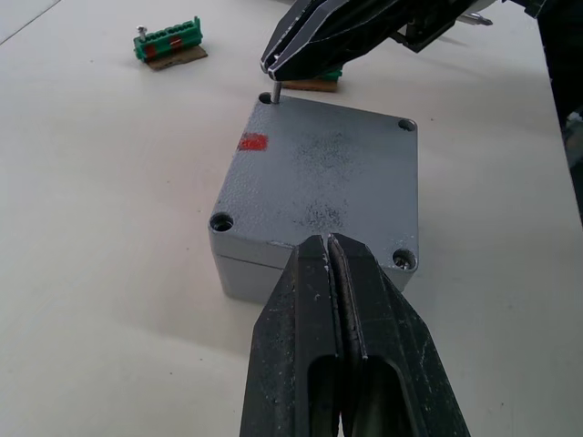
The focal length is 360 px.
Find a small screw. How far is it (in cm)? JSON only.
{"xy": [274, 94], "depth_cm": 14.4}
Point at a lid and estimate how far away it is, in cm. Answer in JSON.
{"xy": [319, 177], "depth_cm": 13.2}
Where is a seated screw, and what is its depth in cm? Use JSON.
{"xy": [401, 259], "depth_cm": 11.8}
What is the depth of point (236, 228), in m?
0.115
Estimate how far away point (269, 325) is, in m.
0.065
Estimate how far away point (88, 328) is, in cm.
13.2
